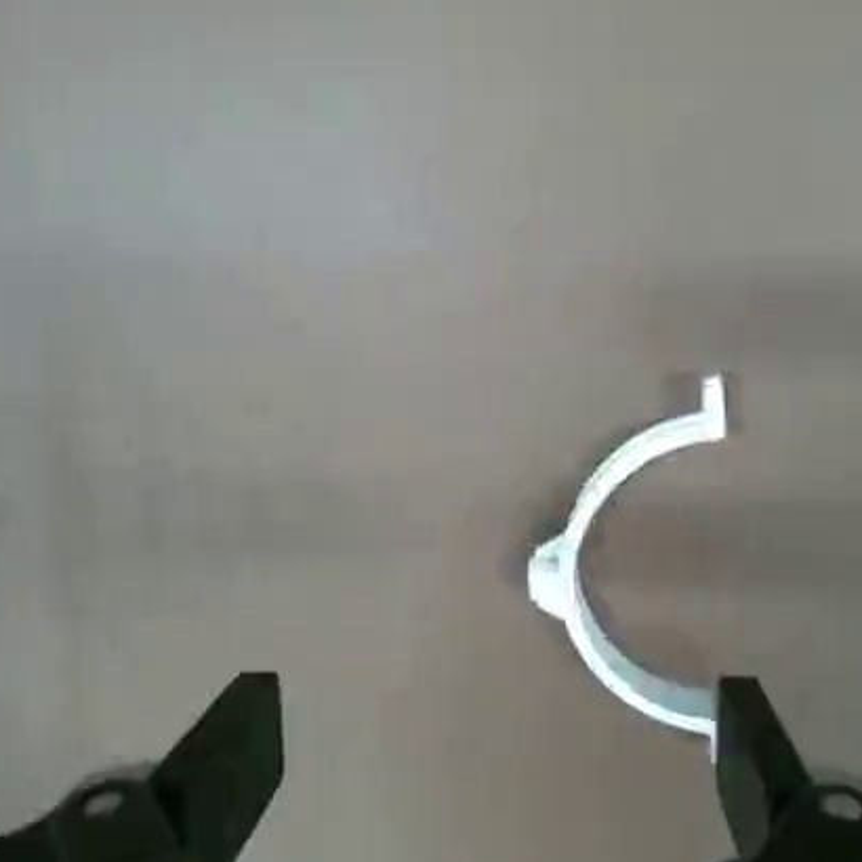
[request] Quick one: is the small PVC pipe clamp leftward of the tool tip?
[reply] no
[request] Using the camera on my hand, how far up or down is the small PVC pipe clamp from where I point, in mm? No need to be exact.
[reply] down by 80 millimeters
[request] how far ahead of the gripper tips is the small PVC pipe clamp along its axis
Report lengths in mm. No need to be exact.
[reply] 159 millimeters
